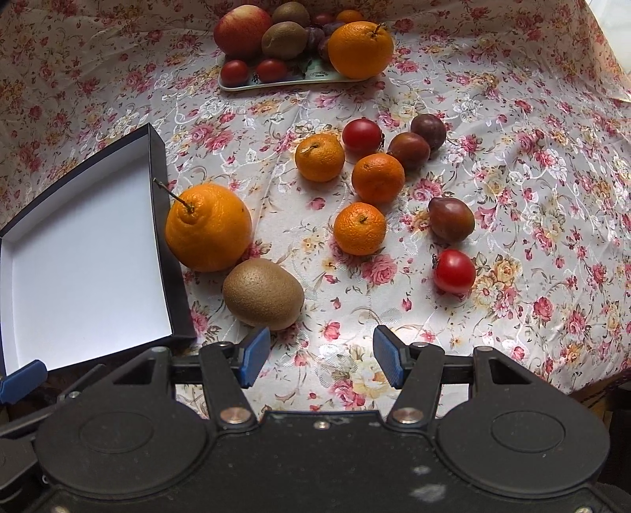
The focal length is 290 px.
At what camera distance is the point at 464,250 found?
9.08 inches

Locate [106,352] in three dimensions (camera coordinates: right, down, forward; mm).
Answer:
(-208, 90, 214)

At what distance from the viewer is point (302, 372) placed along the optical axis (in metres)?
0.199

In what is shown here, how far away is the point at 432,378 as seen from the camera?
71 millimetres

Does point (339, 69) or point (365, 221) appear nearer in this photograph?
point (365, 221)

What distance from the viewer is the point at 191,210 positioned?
177 millimetres

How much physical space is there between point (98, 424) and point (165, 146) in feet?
0.980

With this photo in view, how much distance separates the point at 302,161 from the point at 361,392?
0.597ft

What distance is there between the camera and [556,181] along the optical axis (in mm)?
245

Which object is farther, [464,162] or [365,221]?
[464,162]

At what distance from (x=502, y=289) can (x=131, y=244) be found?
0.342m

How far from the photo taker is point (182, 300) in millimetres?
217

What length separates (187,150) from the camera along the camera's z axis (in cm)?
26.9

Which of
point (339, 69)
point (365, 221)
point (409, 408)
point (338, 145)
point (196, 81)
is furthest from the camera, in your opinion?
point (196, 81)

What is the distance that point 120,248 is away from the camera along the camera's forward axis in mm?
240

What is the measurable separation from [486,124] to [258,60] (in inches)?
10.87

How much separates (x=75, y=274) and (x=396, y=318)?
327 millimetres

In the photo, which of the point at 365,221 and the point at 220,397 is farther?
the point at 365,221

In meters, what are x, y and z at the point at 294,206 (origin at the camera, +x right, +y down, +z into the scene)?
(-0.025, -0.045, 0.246)

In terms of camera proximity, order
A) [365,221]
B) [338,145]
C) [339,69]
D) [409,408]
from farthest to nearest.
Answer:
[339,69] > [338,145] > [365,221] > [409,408]

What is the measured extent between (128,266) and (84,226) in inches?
3.73

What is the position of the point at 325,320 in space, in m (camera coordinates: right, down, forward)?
(0.001, 0.046, 0.220)

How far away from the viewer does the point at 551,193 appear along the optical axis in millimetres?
241
